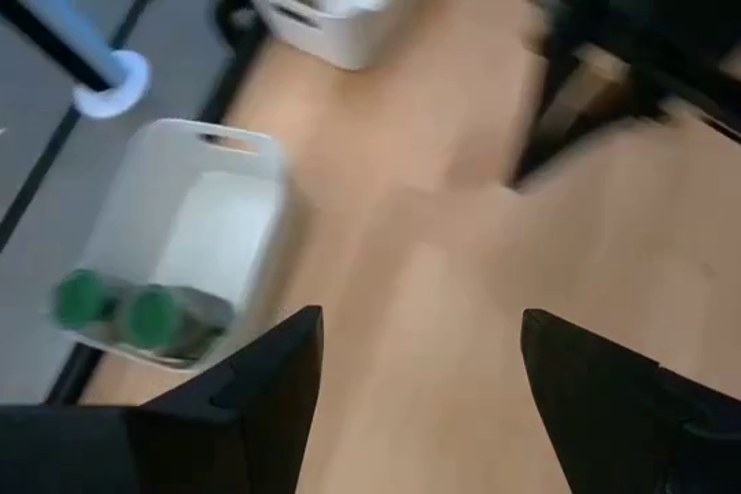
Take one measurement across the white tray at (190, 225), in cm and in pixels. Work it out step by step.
Physical span ≈ 14.6 cm
Opposite edges: (96, 227), (274, 263)
Apparent span = √((274 - 96)² + (263 - 227)²) = 182 px
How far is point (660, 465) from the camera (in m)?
0.061
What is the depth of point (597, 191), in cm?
38.6
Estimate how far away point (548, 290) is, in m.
0.369
